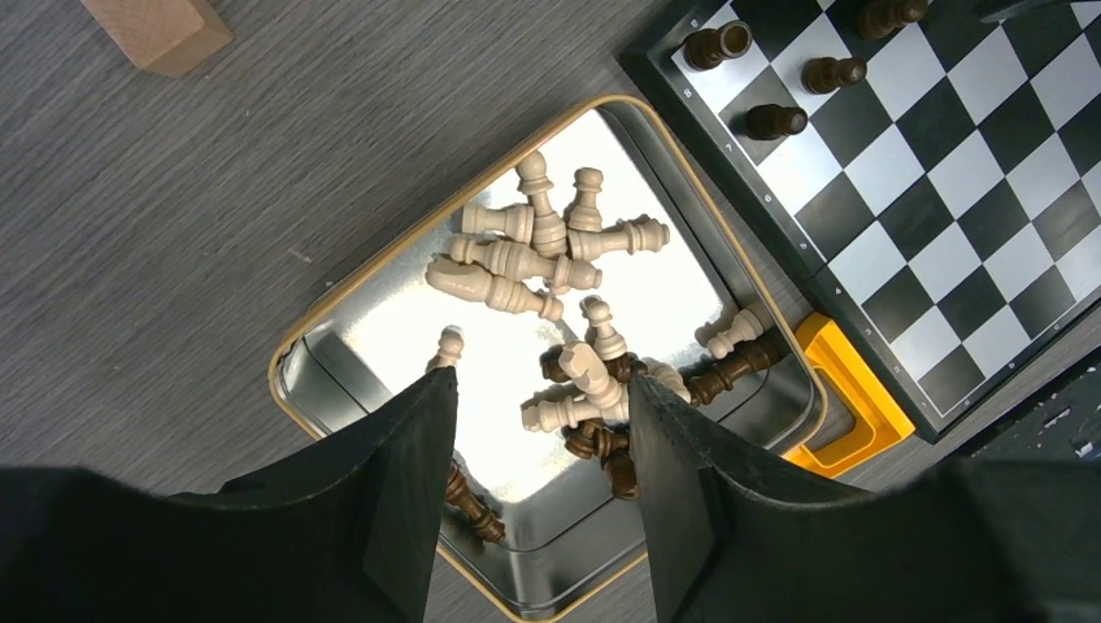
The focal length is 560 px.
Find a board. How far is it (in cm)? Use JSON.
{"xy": [919, 207], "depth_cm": 27.9}
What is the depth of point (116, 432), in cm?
26.6
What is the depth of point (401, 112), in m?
0.245
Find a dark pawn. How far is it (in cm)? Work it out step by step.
Position in the image: (831, 74)
Edges: (803, 75), (865, 75)
Size in pixels = 865 - 803 = 62 px
Physical size ≈ 2.6 cm
Depth = focal length × physical size / size in pixels = 560 × 2.6 / 62 = 23.5 cm
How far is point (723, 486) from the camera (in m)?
0.073
